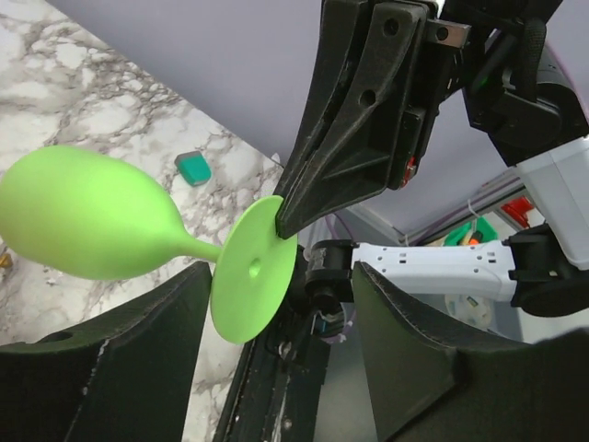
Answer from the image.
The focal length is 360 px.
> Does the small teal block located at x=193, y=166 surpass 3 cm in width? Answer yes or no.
yes
